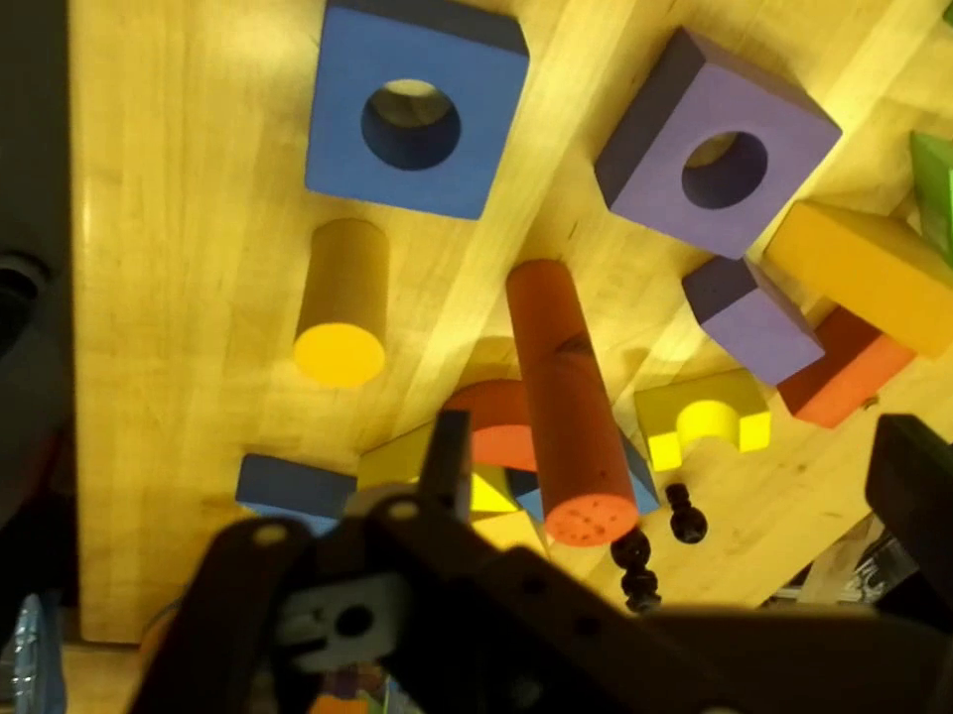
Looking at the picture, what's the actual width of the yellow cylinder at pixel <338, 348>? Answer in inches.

about 1.4 in

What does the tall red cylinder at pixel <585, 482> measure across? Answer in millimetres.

about 35 mm

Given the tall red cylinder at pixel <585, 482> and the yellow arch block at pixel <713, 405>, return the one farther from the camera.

the yellow arch block

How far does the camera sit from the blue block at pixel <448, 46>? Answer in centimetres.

about 26.0 cm

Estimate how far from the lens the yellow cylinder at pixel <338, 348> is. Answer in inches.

about 12.0 in

